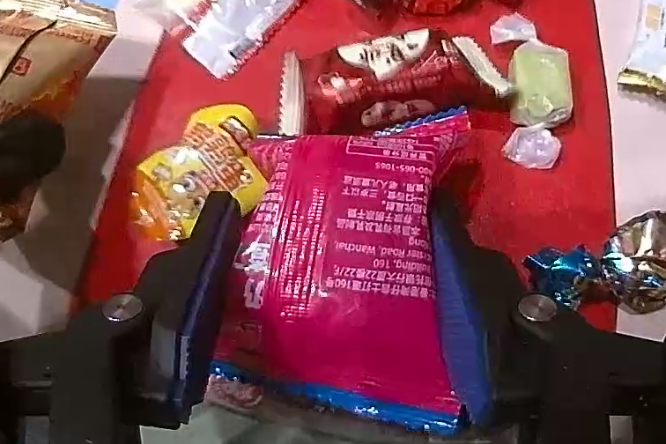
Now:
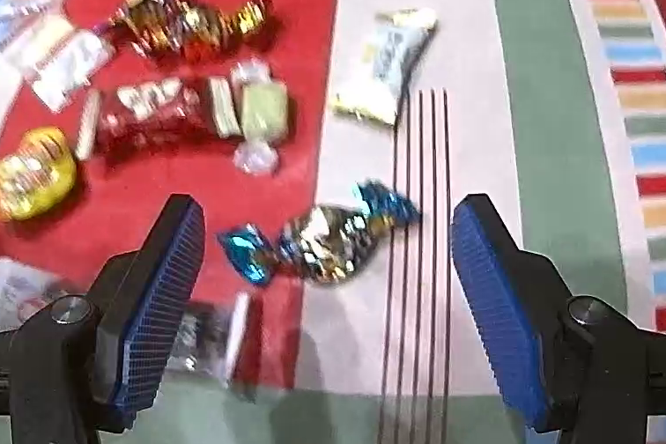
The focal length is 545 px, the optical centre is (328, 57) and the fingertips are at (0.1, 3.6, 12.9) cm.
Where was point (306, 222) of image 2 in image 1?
[641, 234]
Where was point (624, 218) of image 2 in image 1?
out of view
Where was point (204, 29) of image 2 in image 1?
out of view
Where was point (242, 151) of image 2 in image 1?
[516, 136]
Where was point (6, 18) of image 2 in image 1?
out of view
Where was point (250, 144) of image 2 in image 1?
[526, 127]
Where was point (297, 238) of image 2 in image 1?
[631, 255]
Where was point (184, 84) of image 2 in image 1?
[434, 39]
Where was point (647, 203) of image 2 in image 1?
out of view
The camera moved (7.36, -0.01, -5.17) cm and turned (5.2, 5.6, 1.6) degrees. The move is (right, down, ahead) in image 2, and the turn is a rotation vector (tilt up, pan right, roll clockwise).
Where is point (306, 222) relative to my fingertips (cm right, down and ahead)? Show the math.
Same point in image 1: (641, 234)
Lens distortion: too large to triangulate
Depth by eye: about 16.8 cm
Right of the camera = (x - centre x) * depth / focal length = (306 - 328) * 16.8 / 545 = -0.7 cm
Down from the camera = (y - centre y) * depth / focal length = (222 - 57) * 16.8 / 545 = 5.1 cm
Offset = (right, down, depth) - fingertips = (-0.7, 5.1, 16.8) - (0.1, 3.6, 12.9) = (-0.8, 1.5, 3.9) cm
Between the fingers? no
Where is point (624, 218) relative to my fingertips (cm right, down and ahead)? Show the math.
Same point in image 1: out of view, so can't triangulate
Depth by eye: about 16.3 cm
Right of the camera: about 10.3 cm
Down from the camera: about 5.6 cm
Offset = (right, down, depth) - fingertips = (10.3, 5.6, 16.3) - (0.1, 3.6, 12.9) = (10.2, 2.0, 3.4) cm
Between the fingers? no
